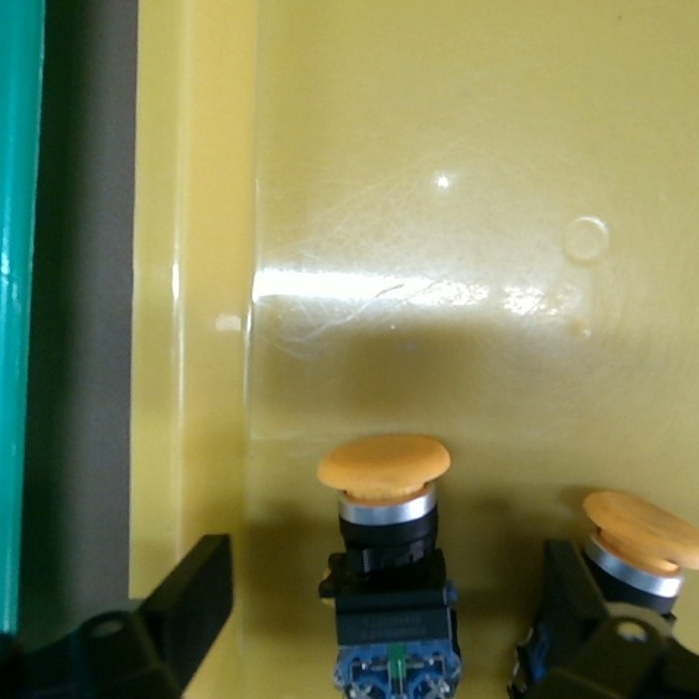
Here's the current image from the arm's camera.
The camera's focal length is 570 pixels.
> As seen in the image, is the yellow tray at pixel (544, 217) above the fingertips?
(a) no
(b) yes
(b)
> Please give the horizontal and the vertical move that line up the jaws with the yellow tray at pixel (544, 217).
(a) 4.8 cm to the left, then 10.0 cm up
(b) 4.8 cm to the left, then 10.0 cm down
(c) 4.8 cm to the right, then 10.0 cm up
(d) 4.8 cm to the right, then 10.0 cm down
(c)
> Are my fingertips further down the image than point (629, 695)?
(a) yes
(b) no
(b)
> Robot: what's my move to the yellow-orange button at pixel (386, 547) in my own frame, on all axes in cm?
0.2 cm to the left, then 0.4 cm up, then 0.2 cm back
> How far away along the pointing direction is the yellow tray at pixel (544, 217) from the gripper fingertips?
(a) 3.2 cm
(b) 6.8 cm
(a)
